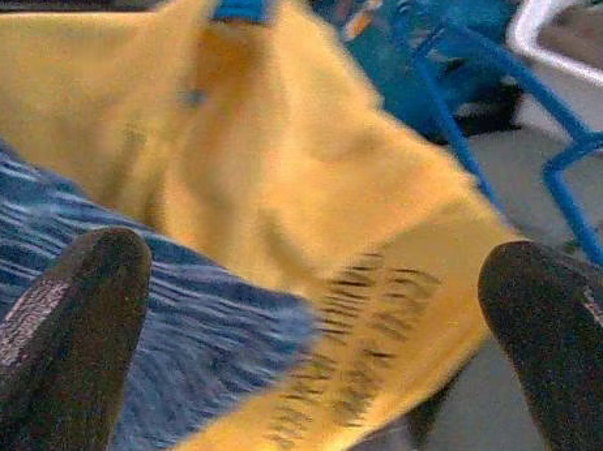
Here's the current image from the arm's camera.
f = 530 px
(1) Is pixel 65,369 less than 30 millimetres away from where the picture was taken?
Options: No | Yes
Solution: No
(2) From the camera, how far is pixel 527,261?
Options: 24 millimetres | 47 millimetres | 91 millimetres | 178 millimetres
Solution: 91 millimetres
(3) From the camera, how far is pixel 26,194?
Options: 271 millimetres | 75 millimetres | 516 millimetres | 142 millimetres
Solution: 142 millimetres
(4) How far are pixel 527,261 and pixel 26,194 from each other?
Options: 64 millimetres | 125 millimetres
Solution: 125 millimetres
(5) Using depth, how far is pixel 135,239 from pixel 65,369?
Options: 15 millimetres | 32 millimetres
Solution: 32 millimetres
